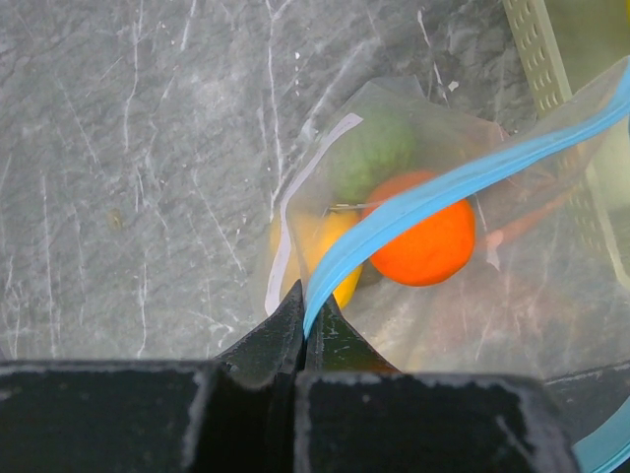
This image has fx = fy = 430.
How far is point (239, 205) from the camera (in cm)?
37.6
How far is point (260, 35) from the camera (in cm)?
35.0
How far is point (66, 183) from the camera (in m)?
0.40
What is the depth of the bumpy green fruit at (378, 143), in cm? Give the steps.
Real size: about 7.4 cm
Endpoints: (331, 177), (407, 123)
Size in the image = sqrt((407 - 331)^2 + (177 - 123)^2) = 93 px
Distance = focal length * real size / size in the image = 430 * 7.4 / 93 = 34.2 cm
